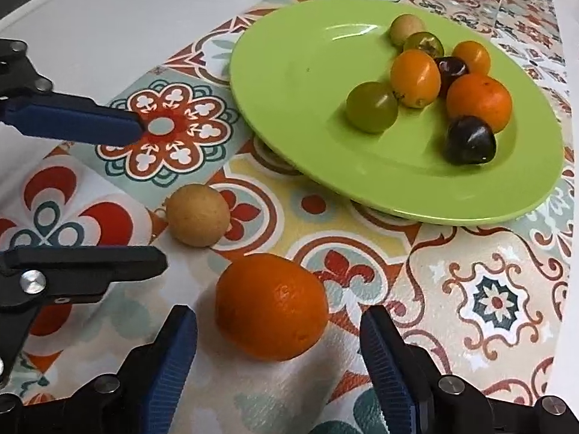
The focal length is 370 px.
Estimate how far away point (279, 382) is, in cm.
12.8
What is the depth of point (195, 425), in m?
0.12
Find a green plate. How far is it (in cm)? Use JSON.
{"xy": [297, 63], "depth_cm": 22.5}
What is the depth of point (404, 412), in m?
0.07
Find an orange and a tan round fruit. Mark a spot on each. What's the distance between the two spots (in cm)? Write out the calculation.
Orange: at (271, 304), depth ≈ 11.0 cm
Tan round fruit: at (198, 212), depth ≈ 14.4 cm
Gap in the image plane ≈ 4.1 cm
Depth gap = 14.4 − 11.0 = 3.4 cm
Distance = √(gap in the image plane² + depth gap²) = √(4.1² + 3.4²) = 5.3 cm
